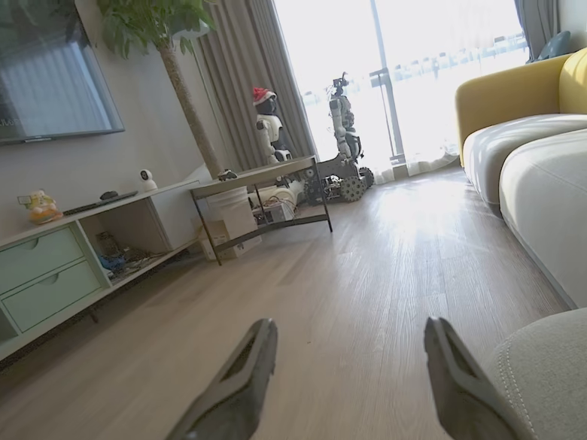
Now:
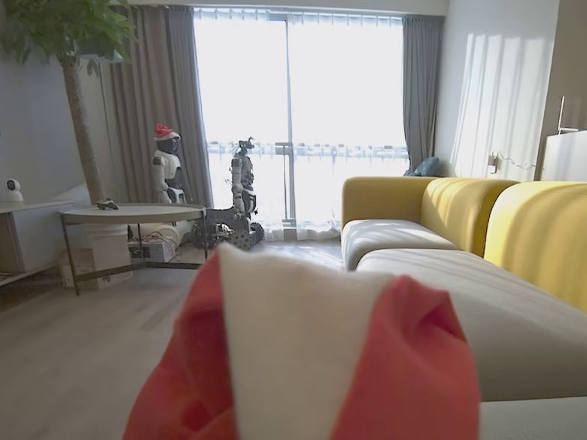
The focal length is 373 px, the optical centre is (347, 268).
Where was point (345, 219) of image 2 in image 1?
[464, 133]
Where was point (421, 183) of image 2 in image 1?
[554, 65]
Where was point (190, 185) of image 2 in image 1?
[294, 144]
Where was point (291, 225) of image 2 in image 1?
[400, 161]
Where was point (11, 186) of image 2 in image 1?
[144, 176]
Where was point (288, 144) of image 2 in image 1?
[383, 70]
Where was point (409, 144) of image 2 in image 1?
[527, 28]
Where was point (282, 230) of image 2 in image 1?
[392, 169]
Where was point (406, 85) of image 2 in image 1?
out of view
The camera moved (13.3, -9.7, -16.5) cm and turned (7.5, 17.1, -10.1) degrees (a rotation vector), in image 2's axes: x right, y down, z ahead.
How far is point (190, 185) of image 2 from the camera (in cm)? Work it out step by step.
Same point in image 1: (294, 144)
Lens distortion: small
With the camera's turn undone = (294, 144) rotated by (-7.5, -17.1, 10.1) degrees = (197, 171)
Shift in y = 171 − 185 = -14 px
Pixels from centre = 171 − 268 = -97 px
Depth = (focal length × move down − pixels from centre × move ahead) ÷ shift = (373 × (-9.7) − (-97) × (-16.5)) ÷ (-14) = (-3618.1 − 1600.5) ÷ (-14) = -5218.6 ÷ (-14) = 372.8 cm
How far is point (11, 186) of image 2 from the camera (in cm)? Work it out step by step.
Same point in image 1: (144, 176)
Lens distortion: too large to triangulate
Depth ≈ 210.0 cm
